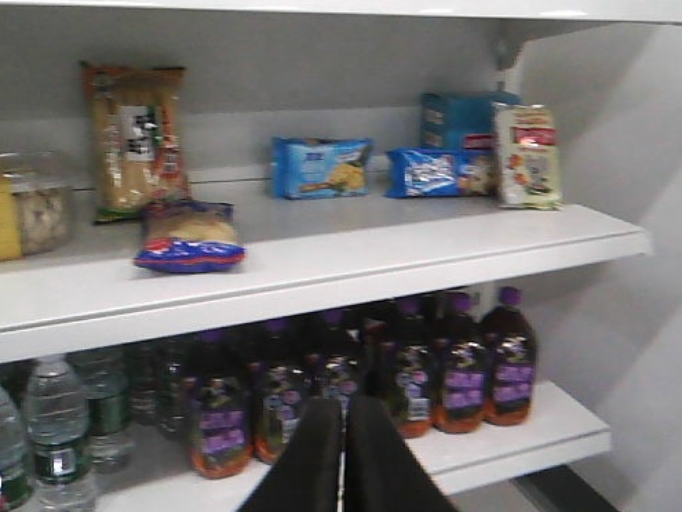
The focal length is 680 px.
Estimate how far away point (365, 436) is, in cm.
10.0
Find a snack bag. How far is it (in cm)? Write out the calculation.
Position in the image: (139, 162)
Edges: (133, 68), (139, 212)
Size in pixels = √((139 - 133)² + (212 - 68)²) = 144 px
Physical size ≈ 18.3 cm
Depth = focal length · physical size / size in pixels = 680 · 18.3 / 144 = 86.4 cm
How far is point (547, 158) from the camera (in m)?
0.991
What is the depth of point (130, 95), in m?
0.873
